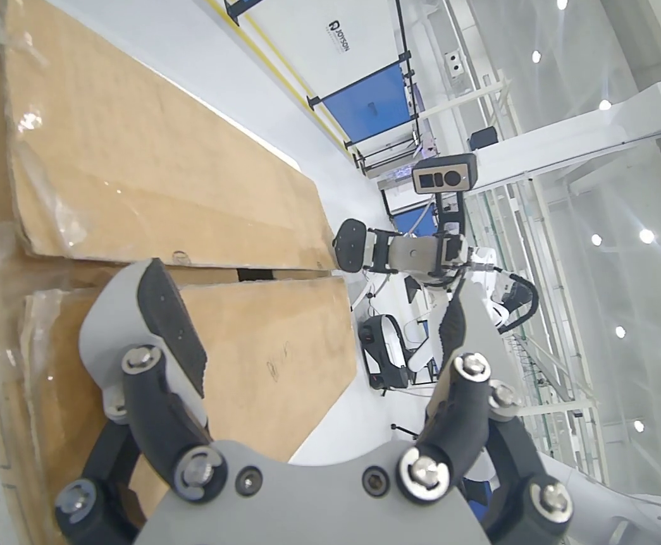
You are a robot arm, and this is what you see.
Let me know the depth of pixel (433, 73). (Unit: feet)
Estimated at 17.6ft.
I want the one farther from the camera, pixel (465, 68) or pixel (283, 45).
The farther one is pixel (465, 68).
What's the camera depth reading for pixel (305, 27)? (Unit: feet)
Around 7.3ft.
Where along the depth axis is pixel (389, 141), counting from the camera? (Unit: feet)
It's roughly 14.0ft from the lens.
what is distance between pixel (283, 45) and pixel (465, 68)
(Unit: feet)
Around 14.7ft, point to point.
